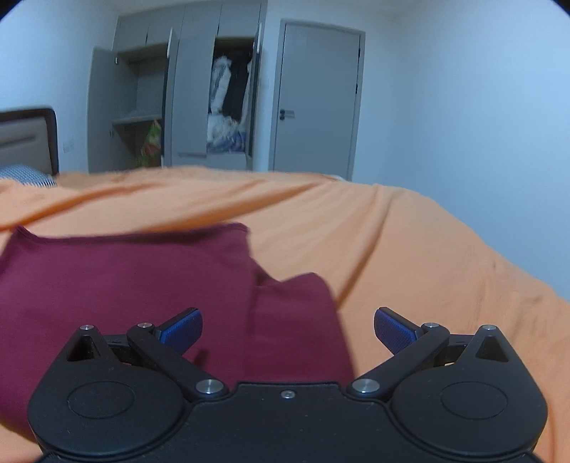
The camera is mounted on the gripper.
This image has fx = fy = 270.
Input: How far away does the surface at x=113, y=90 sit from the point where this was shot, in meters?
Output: Approximately 2.04 metres
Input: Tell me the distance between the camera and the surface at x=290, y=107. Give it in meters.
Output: Approximately 2.34 metres
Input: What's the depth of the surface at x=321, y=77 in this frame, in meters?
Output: Approximately 2.21 metres
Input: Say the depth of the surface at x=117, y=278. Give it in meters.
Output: Approximately 0.21 metres
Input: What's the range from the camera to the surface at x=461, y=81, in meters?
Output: Approximately 1.27 metres
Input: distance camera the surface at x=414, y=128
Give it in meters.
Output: Approximately 1.97 metres
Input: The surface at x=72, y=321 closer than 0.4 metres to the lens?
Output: Yes
